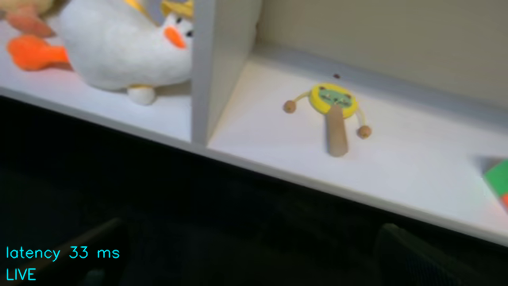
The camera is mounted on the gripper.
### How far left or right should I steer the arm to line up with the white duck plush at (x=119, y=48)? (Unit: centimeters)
left 12.5

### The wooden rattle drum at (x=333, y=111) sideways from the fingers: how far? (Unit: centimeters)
right 8.0

